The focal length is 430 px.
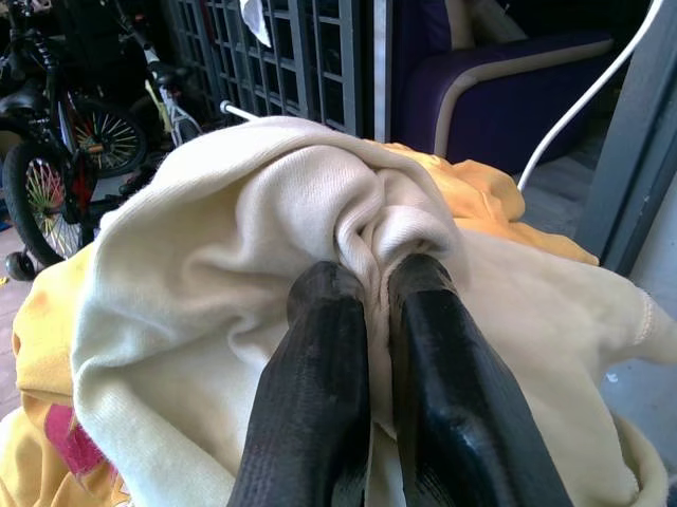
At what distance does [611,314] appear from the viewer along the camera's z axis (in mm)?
134

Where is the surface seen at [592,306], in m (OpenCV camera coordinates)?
(0.080, 0.018, 0.133)

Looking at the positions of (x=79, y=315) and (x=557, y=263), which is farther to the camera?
(x=557, y=263)

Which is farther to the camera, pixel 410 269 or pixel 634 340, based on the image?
pixel 634 340

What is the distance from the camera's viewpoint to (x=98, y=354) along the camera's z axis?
0.092 meters

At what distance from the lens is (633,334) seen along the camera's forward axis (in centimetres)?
13.3

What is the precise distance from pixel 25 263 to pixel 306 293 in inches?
65.93

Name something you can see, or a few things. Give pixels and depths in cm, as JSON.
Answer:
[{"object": "cream garment", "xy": [243, 274], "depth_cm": 9.5}]

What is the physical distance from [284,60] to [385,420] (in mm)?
1374

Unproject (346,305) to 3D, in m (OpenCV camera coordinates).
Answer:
(0.001, 0.010, 0.073)

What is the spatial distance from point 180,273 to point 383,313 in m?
0.043

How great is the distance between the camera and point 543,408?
4.35 inches

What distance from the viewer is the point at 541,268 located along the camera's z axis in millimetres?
135

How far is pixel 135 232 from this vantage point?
8.2cm

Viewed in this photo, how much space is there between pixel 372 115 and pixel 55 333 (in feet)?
3.856

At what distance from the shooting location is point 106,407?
91 mm

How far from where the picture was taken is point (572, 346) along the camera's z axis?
0.395 ft

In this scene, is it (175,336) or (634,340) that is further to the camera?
(634,340)
